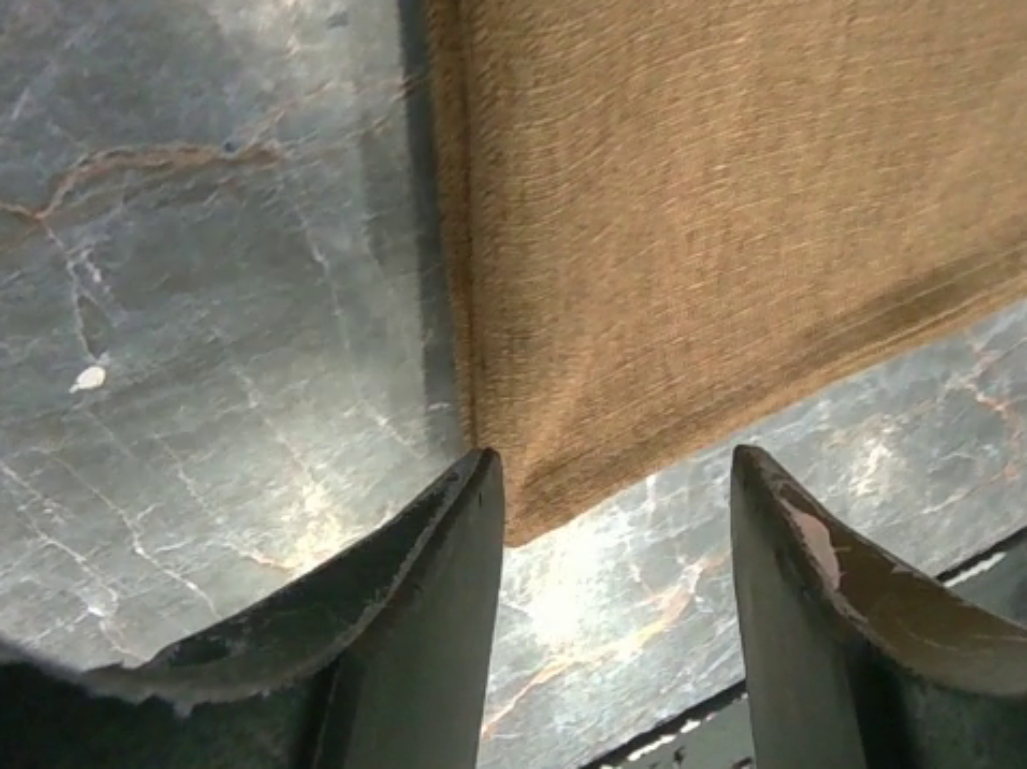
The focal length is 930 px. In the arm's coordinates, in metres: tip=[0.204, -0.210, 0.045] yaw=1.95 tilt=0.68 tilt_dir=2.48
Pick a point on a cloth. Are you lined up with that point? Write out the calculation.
Cloth: at (821, 50)
Spot straight below the gripper: (532, 391)
Error right in the image ≈ 0.073 m
Error up in the image ≈ 0.047 m
Image right, in the arm's axes = (cos(yaw), sin(yaw)) = (cos(1.95), sin(1.95)) = (-0.370, 0.929)
Image up, in the arm's axes = (-sin(yaw), cos(yaw)) = (-0.929, -0.370)
Move = error right · image right + error up · image up = 0.073 · (-0.370, 0.929) + 0.047 · (-0.929, -0.370) = (-0.071, 0.050) m
Goal = tip + move = (0.204, -0.210) + (-0.071, 0.050) = (0.133, -0.160) m
Distance to move = √((-0.071)² + 0.050²) = 0.087 m
Lined up (within 0.02 m)? 0.087 ≥ 0.02, so no
